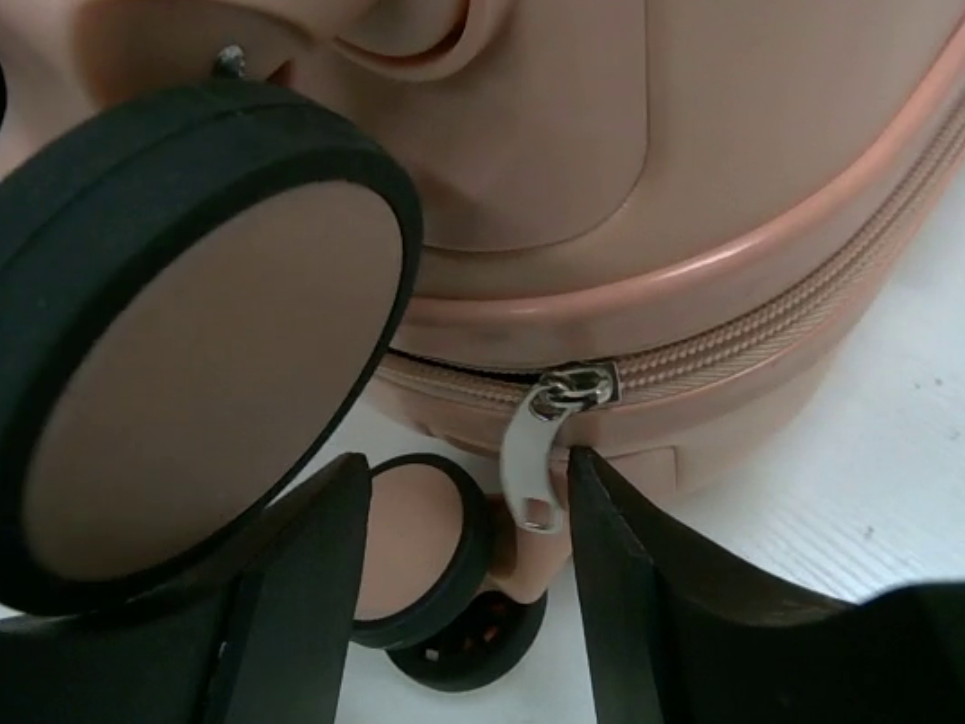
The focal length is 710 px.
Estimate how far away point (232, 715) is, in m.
0.07
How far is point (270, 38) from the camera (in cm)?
7.4
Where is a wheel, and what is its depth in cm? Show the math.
Location: (480, 647)
Edges: (417, 682), (547, 601)
Apparent size = √((547 − 417)² + (682 − 601)²) = 153 px
Physical size ≈ 4.5 cm
Depth = focal length × physical size ÷ apparent size = 710 × 4.5 ÷ 153 = 20.9 cm
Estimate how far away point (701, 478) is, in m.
0.19
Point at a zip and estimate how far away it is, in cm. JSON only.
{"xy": [540, 399], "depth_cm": 13.5}
